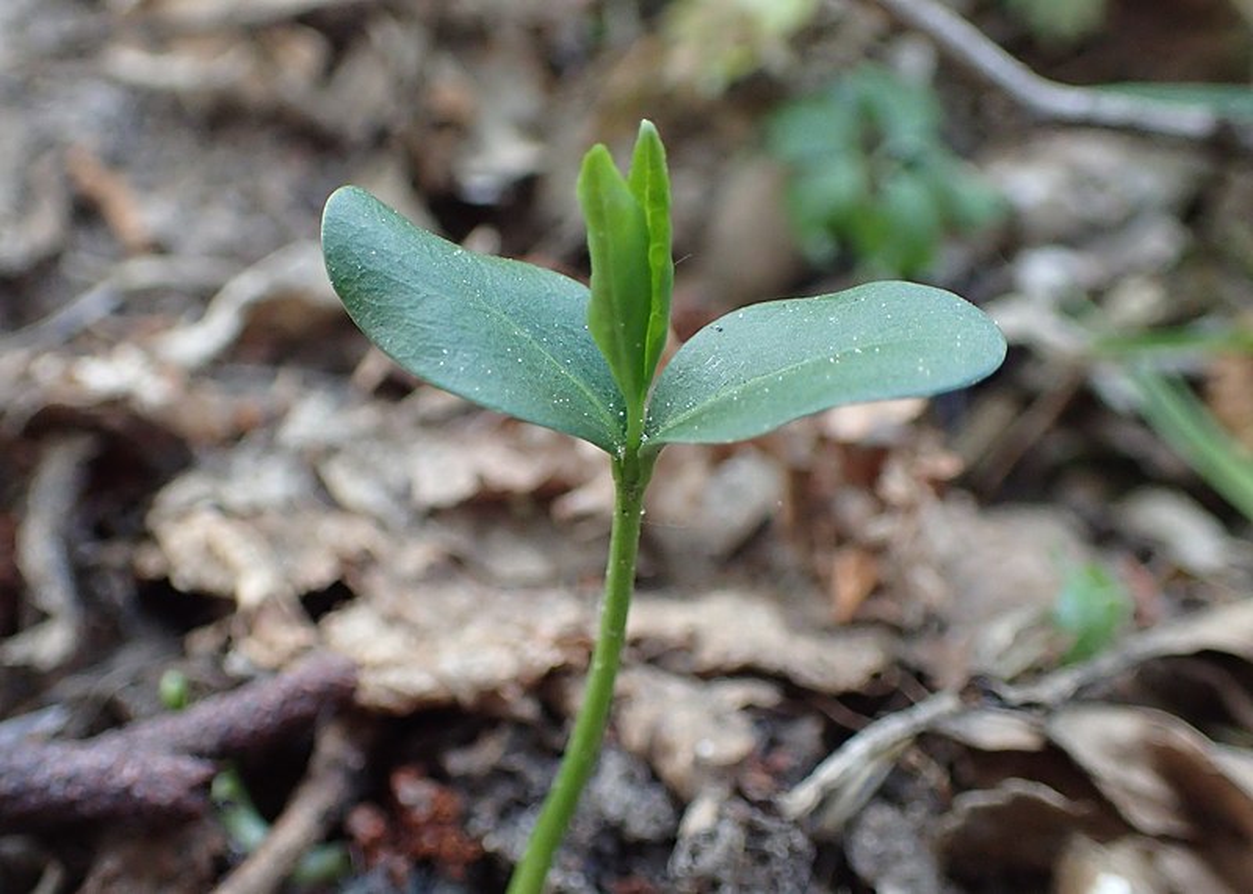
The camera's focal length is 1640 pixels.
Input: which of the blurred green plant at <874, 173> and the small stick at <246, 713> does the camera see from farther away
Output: the blurred green plant
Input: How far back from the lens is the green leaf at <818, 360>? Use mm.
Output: 118 mm
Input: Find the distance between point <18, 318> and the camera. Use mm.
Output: 218 mm
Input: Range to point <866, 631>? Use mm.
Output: 176 mm
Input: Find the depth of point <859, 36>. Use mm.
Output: 306 mm
